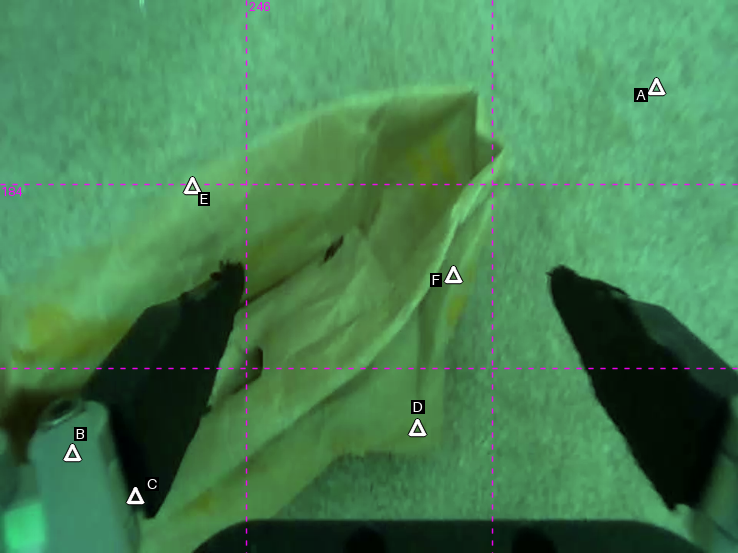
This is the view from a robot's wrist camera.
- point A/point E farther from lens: point A
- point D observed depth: 0.128 meters
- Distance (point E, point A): 0.224 meters
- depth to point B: 0.061 meters
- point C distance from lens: 0.074 meters
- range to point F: 0.119 meters
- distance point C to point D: 0.083 meters
